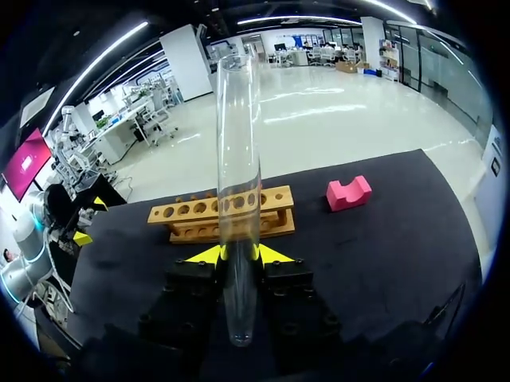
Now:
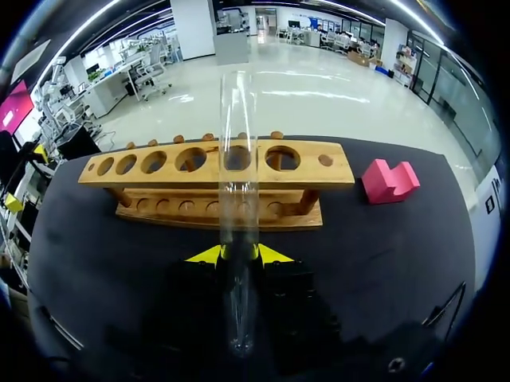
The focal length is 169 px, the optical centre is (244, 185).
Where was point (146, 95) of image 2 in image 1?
[155, 140]
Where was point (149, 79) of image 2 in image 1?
[156, 125]
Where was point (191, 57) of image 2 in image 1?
[191, 98]
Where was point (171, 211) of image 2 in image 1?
[207, 234]
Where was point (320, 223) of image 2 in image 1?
[292, 228]
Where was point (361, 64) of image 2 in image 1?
[350, 72]
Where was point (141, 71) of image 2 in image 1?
[147, 117]
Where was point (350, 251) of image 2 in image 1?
[317, 243]
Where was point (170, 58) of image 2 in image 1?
[172, 100]
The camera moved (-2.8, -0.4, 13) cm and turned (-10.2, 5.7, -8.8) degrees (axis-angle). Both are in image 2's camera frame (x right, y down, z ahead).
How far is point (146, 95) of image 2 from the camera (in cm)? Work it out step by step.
In image 1: (155, 140)
Lens distortion: too large to triangulate
Depth ≈ 225.0 cm
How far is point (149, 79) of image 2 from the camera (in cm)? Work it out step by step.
In image 1: (156, 125)
Lens distortion: too large to triangulate
Depth ≈ 207.9 cm
